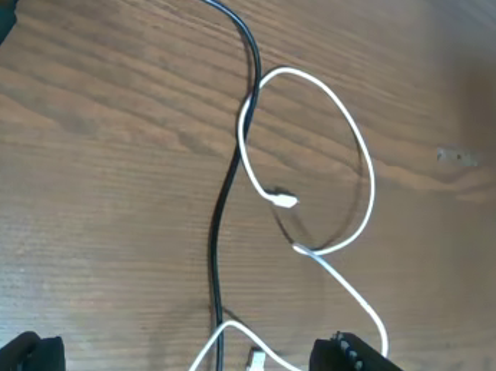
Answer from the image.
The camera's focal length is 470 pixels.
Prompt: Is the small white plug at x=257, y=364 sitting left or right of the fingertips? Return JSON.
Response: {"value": "right"}

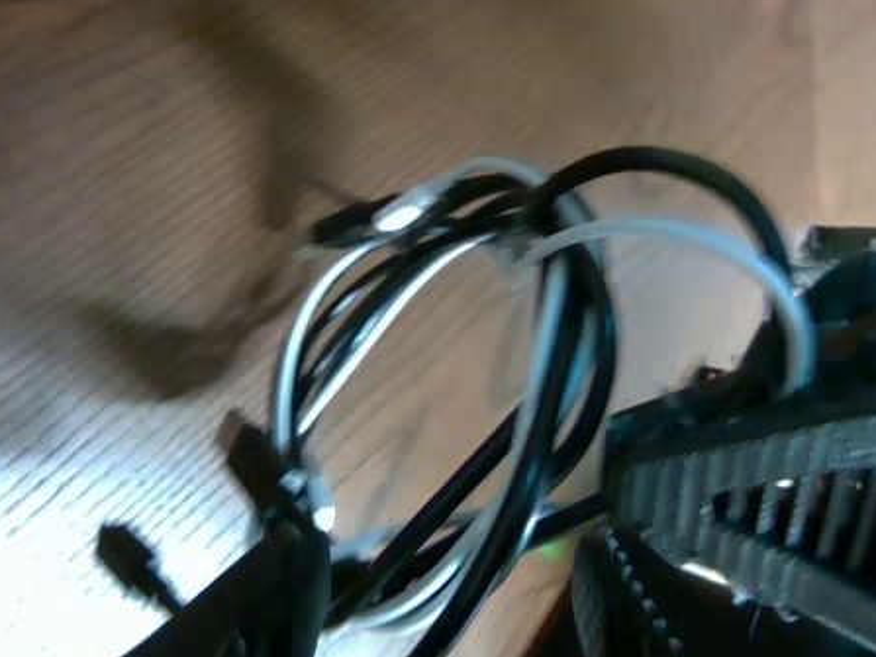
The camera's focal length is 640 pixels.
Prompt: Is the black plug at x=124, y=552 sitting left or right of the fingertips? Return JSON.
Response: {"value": "left"}

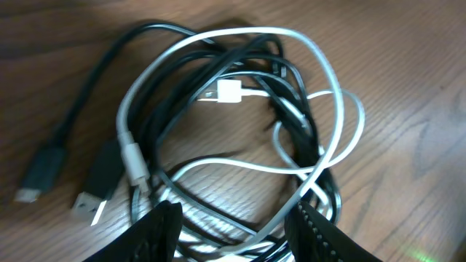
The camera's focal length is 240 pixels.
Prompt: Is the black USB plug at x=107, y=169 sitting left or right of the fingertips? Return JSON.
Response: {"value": "left"}

